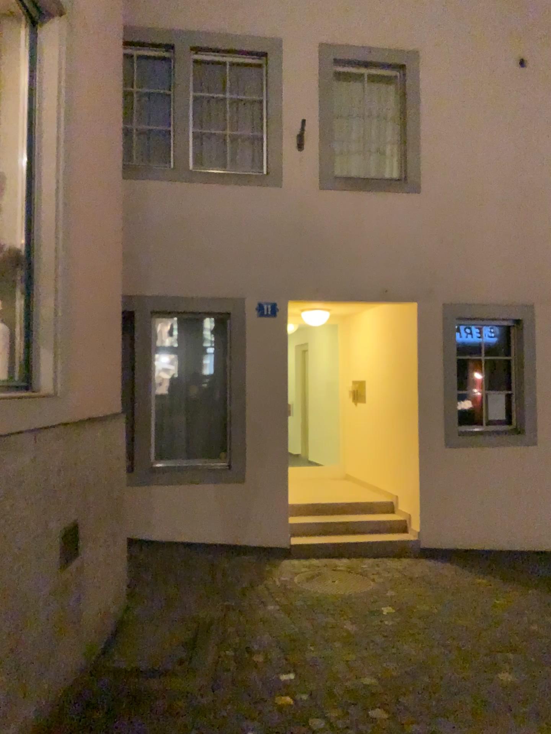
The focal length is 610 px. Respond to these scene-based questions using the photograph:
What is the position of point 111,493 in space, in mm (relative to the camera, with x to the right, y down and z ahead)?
(-1131, 935, 4277)

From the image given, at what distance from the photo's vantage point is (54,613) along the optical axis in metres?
2.92

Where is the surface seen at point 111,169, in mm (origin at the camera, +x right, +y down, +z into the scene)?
(-1134, -1327, 4289)

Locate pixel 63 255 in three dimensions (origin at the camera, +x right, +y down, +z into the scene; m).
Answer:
(-1.11, -0.54, 3.21)

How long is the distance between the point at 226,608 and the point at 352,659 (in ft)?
3.87

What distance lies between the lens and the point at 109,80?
162 inches

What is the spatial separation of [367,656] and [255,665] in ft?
2.23

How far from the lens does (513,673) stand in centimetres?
352

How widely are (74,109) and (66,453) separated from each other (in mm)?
2008

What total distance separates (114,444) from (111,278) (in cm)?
119

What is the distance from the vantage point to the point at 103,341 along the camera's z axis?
13.5 feet

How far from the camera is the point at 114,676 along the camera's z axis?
11.0ft

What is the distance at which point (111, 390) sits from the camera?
14.1ft

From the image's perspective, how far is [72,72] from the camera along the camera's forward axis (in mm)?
3445

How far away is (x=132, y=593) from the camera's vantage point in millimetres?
4637

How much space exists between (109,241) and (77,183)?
71 centimetres

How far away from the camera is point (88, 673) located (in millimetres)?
3371
